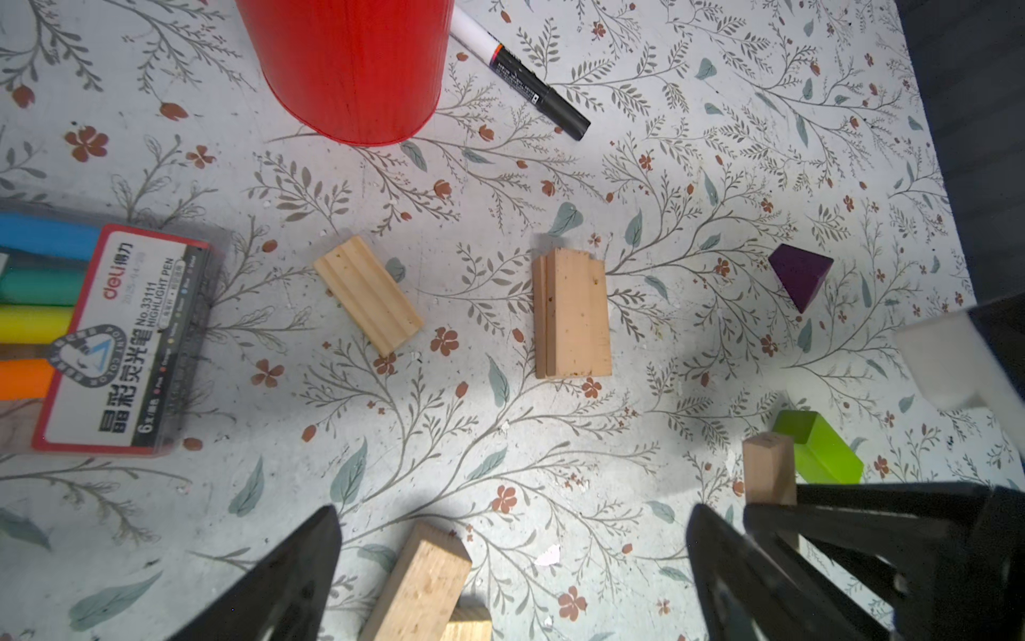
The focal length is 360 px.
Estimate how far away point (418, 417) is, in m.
0.209
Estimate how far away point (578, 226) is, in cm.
26.8
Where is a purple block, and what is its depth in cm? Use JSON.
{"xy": [800, 275], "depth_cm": 31.5}
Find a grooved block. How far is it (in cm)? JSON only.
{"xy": [366, 294], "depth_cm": 19.7}
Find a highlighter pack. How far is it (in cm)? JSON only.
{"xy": [111, 339], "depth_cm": 15.6}
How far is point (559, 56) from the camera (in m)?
0.286
